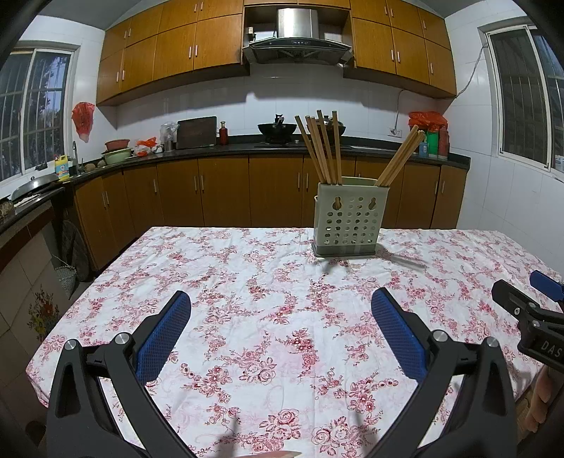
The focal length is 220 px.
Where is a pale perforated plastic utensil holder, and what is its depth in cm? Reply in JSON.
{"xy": [345, 231], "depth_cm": 40.2}
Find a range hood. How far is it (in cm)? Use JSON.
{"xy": [298, 42], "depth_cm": 120.6}
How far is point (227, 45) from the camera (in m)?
1.26
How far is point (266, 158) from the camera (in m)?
1.47
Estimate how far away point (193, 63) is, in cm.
132.0
